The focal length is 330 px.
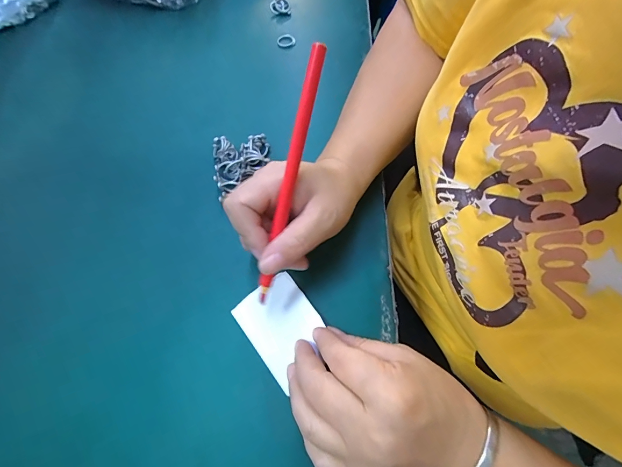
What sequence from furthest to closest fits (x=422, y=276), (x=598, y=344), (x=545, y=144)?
1. (x=422, y=276)
2. (x=545, y=144)
3. (x=598, y=344)

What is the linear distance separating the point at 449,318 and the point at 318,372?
0.178 metres

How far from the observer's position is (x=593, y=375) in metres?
0.137

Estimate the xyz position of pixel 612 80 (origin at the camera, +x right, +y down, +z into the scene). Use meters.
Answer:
(0.128, -0.065, 0.141)

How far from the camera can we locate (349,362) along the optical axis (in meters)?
0.197

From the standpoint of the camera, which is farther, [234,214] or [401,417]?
[234,214]

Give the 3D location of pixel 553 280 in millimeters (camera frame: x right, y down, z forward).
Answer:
(116, 22, 158)

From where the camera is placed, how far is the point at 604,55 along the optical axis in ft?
0.467

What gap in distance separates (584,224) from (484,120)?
8.3 centimetres

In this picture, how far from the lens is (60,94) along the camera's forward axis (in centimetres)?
37.3

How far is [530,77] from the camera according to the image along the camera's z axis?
0.172 m

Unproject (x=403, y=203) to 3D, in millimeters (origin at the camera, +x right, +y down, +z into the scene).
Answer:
(106, -34, 379)

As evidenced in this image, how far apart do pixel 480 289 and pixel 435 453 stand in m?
0.094

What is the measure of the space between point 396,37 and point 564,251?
0.226 metres

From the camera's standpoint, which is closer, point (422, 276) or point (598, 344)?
point (598, 344)

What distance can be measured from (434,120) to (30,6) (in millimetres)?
518

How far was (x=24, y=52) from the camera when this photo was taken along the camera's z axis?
377 mm

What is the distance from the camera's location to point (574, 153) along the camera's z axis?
15.0 cm

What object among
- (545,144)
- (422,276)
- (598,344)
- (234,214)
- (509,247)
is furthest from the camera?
(422,276)

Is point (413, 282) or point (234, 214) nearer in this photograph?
point (234, 214)

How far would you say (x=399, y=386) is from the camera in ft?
0.592

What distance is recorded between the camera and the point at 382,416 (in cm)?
17.6

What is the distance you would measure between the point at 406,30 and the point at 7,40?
0.437 m
